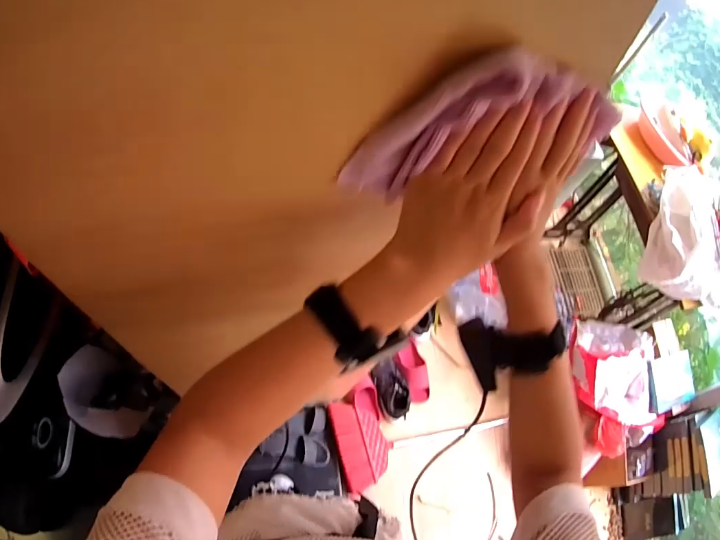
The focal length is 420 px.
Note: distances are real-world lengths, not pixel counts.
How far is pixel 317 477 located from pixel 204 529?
1168mm

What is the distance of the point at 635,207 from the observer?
4.109ft

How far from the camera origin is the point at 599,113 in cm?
25.6

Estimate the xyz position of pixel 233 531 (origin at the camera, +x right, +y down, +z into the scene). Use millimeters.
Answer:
(-127, 288, 385)

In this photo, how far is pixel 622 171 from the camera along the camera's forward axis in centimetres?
124.1

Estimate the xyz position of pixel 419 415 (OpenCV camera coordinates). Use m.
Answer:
(0.226, 0.507, 1.430)

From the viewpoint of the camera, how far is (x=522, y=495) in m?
0.334

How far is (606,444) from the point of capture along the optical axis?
3.961 feet

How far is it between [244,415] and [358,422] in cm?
113.6

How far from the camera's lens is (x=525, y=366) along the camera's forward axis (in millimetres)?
349

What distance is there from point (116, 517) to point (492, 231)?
1.033 ft

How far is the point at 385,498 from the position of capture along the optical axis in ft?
4.337

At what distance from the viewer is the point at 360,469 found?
130.3cm

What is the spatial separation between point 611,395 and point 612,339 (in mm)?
232

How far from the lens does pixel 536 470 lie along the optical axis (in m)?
0.332

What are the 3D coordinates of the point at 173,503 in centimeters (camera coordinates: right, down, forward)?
(-10.5, 14.0, 20.5)

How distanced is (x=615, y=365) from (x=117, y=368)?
1670 millimetres
